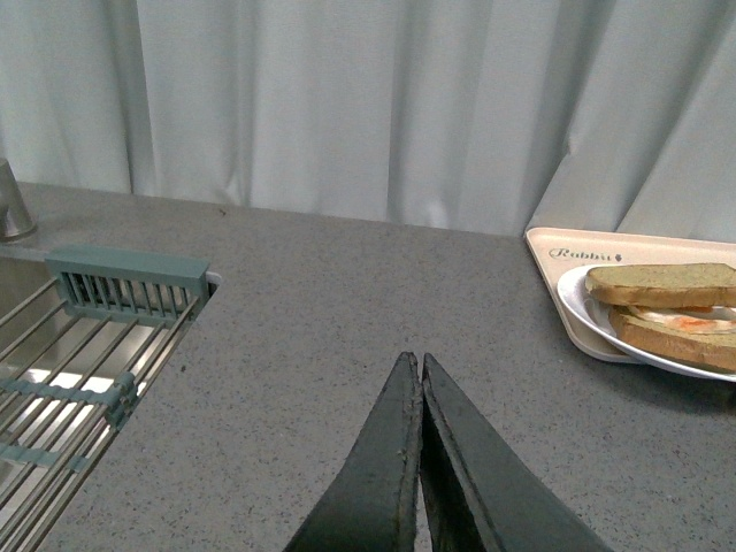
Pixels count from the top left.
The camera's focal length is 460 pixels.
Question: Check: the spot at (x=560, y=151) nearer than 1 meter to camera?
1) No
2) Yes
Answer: 2

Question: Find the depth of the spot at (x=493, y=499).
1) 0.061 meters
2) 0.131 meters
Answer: 1

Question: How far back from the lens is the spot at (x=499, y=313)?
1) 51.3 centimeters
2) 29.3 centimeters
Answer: 1

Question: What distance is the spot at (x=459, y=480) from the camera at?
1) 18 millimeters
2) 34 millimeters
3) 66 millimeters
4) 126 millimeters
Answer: 3

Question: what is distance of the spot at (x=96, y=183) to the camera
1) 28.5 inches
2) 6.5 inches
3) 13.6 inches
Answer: 1

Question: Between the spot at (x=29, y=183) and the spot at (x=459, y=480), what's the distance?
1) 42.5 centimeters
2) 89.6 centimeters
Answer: 2

